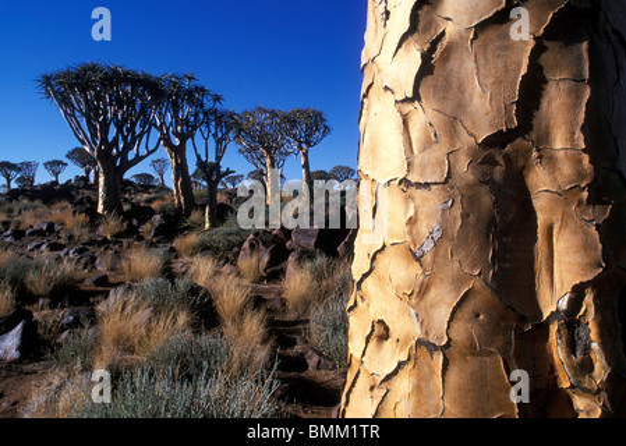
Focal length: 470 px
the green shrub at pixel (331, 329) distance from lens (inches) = 120.8
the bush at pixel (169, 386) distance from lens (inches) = 84.9
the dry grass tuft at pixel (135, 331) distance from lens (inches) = 121.7
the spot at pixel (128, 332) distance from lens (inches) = 120.2
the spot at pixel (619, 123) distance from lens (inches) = 43.9
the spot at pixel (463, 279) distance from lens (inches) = 43.8
